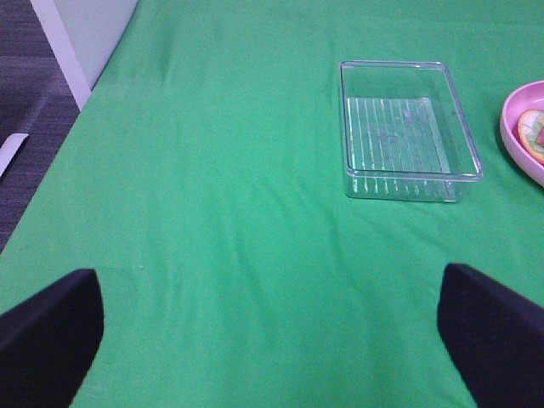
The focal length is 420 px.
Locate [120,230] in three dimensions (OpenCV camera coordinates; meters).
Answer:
(-0.152, 0.046, 0.428)

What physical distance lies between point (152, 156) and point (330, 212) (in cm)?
21.8

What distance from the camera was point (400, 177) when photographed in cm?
42.2

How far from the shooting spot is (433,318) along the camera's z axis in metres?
0.370

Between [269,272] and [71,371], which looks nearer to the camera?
[71,371]

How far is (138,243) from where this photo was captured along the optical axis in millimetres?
418

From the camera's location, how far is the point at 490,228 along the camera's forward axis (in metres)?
0.430

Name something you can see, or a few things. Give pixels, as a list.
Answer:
- clear tray (408,127)

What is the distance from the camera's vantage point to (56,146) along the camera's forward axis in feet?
5.119

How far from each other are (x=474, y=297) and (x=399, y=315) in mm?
289

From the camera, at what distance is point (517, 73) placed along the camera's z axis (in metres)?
0.599

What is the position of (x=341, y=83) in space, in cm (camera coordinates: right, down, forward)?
(8.8, -12.7, 52.4)

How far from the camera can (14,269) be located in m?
0.400

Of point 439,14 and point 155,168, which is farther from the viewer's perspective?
point 439,14

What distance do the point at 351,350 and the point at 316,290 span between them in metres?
0.059

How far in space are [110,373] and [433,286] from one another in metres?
0.289

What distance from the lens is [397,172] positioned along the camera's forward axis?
0.424 m

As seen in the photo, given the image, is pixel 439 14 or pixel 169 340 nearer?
pixel 169 340
